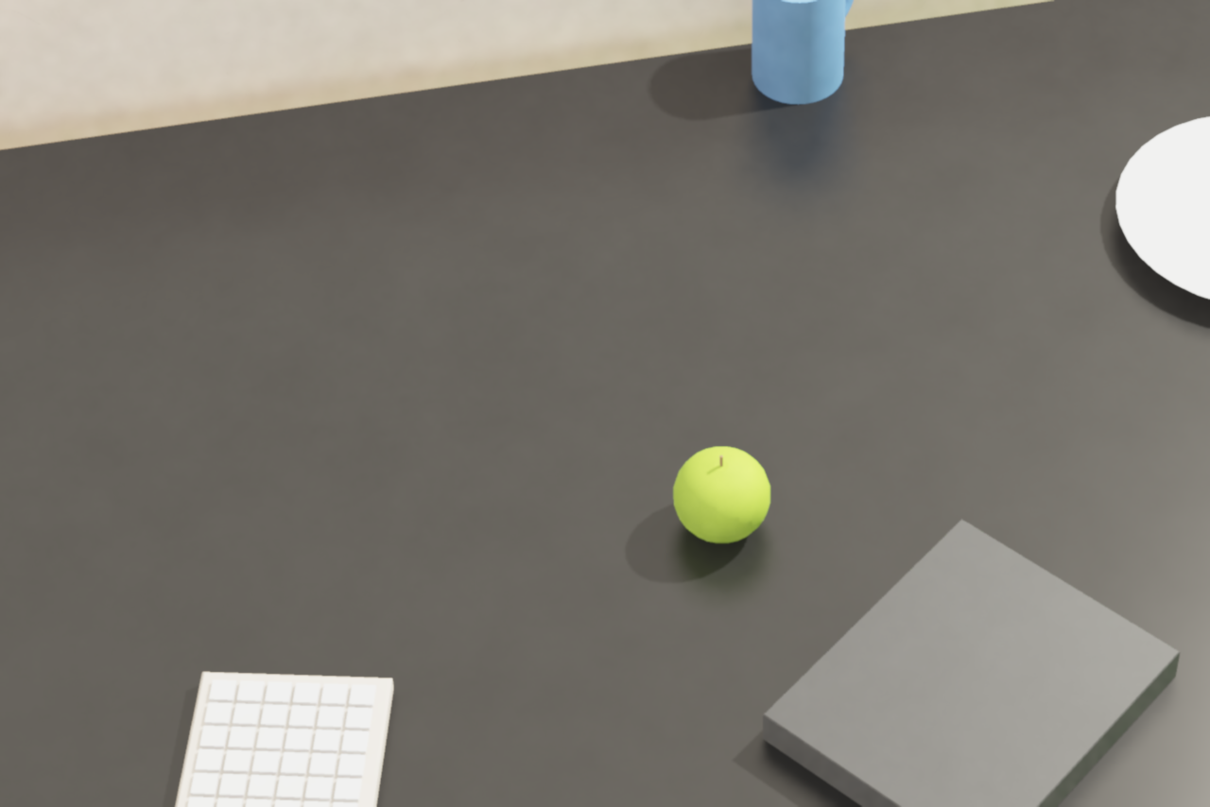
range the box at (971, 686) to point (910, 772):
0.08 metres
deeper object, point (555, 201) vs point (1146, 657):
point (555, 201)
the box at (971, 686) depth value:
1.91 metres
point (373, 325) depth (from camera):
2.19 metres
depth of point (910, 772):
1.86 metres
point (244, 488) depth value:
2.09 metres
